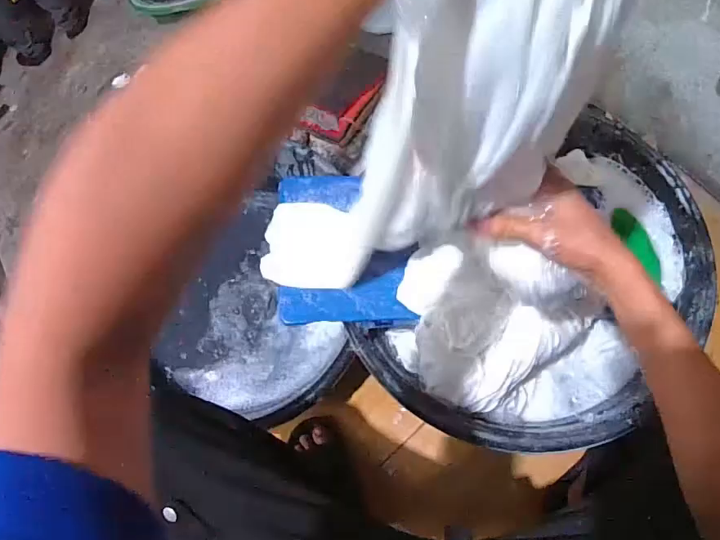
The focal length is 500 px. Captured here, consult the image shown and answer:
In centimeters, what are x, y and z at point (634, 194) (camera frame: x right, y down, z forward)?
(42.2, -12.7, 69.0)

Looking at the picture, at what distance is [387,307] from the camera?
621 millimetres

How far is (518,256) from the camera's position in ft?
1.29

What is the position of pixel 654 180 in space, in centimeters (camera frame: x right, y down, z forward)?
(44.4, -14.8, 66.6)

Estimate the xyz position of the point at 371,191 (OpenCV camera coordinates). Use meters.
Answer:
(0.011, -0.079, 0.501)

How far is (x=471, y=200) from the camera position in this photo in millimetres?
333

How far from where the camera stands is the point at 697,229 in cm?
59.1

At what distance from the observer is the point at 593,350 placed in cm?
66.0

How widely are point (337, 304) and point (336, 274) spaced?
0.128 ft

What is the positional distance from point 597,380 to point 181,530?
22.67 inches

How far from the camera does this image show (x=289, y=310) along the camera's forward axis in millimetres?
626

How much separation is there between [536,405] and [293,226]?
0.41 meters

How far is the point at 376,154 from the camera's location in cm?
44.6

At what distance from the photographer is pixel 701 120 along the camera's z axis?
75.1 centimetres

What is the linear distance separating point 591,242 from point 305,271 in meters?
0.37

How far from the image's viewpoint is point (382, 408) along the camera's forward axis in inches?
32.02
